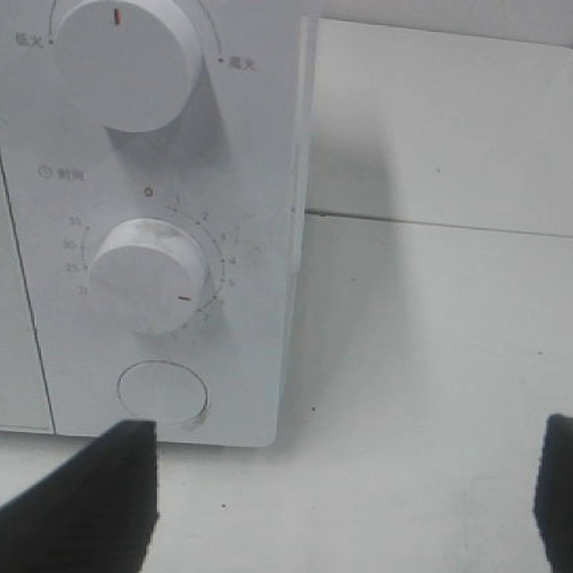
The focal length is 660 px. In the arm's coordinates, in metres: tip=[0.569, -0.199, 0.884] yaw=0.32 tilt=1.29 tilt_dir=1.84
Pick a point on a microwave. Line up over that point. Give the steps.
Microwave: at (116, 145)
Where the gripper would land: below the picture
Offset right in the picture ~ -0.071 m
Offset up in the picture ~ 0.119 m
Picture right, in the arm's axes = (cos(yaw), sin(yaw)) = (cos(0.32), sin(0.32)) = (0.949, 0.315)
Picture up, in the arm's axes = (-sin(yaw), cos(yaw)) = (-0.315, 0.949)
Move = offset right * picture right + offset up * picture up = -0.071 * (0.949, 0.315) + 0.119 * (-0.315, 0.949) = (-0.105, 0.091) m
New position = tip + move = (0.569, -0.199) + (-0.105, 0.091) = (0.464, -0.108) m
Distance to move = sqrt((-0.105)**2 + 0.091**2) = 0.139 m
Already lined up (within 0.02 m)? 0.139 >= 0.02, so no
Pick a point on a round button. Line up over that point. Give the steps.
Round button: at (157, 391)
Where the gripper would land: below the picture
Offset right in the picture ~ -0.058 m
Offset up in the picture ~ 0.114 m
Picture right, in the arm's axes = (cos(yaw), sin(yaw)) = (cos(0.32), sin(0.32)) = (0.949, 0.315)
Picture up, in the arm's axes = (-sin(yaw), cos(yaw)) = (-0.315, 0.949)
Move = offset right * picture right + offset up * picture up = -0.058 * (0.949, 0.315) + 0.114 * (-0.315, 0.949) = (-0.091, 0.090) m
New position = tip + move = (0.569, -0.199) + (-0.091, 0.090) = (0.478, -0.109) m
Distance to move = sqrt((-0.091)**2 + 0.090**2) = 0.128 m
Already lined up (within 0.02 m)? 0.128 >= 0.02, so no
